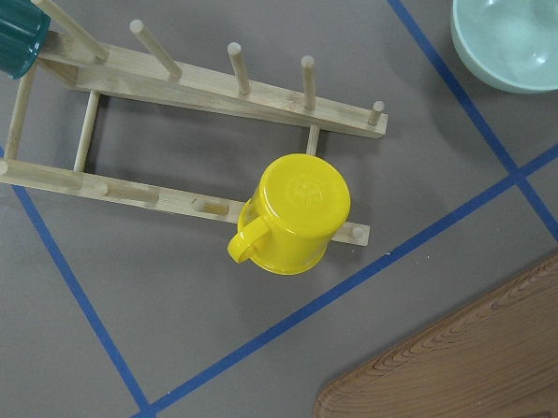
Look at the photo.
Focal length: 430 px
Prompt: Distance from point (146, 264) to point (110, 193)?
(A) 2.1 cm
(B) 4.5 cm
(C) 21.3 cm
(D) 9.8 cm
Response: D

Prompt: Report the depth value at point (369, 390).
(A) 37.4 cm
(B) 7.6 cm
(C) 22.0 cm
(D) 13.0 cm
Response: A

Prompt: What is the depth value of point (396, 308)?
(A) 75.9 cm
(B) 39.1 cm
Response: B

